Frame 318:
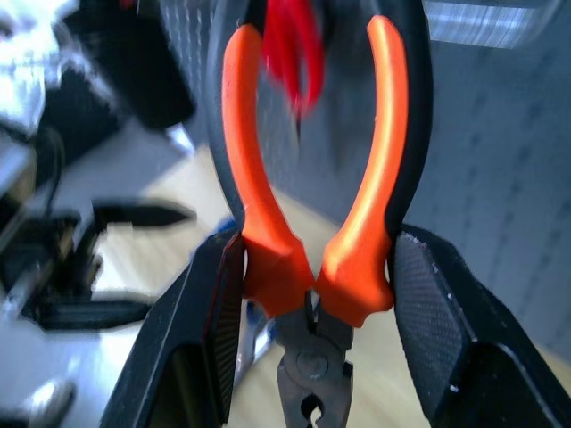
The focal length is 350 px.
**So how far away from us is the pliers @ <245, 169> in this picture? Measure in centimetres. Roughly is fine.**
9 centimetres

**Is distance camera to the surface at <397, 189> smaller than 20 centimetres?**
yes

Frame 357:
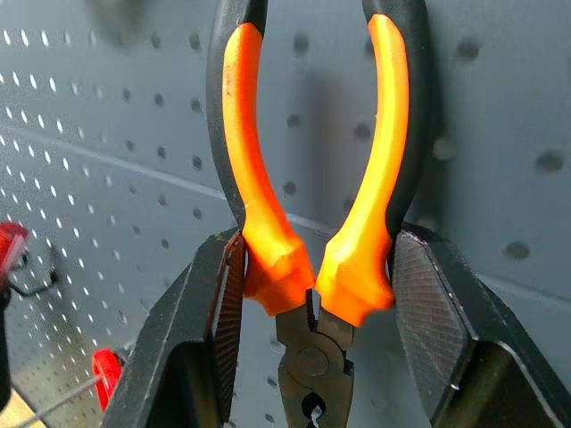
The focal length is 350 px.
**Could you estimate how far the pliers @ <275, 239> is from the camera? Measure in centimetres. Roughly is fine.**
9 centimetres

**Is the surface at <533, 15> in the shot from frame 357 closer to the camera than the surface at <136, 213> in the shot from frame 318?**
yes

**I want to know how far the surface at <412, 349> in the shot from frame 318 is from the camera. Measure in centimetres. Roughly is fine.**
8 centimetres

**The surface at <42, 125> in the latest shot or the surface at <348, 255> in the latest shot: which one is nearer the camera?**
the surface at <348, 255> in the latest shot

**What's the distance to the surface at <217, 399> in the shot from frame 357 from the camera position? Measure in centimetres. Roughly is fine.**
7 centimetres

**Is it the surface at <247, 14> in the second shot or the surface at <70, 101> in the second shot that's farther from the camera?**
the surface at <70, 101> in the second shot

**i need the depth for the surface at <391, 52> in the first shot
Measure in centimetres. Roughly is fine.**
8 centimetres

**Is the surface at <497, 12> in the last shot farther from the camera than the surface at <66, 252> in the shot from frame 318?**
no

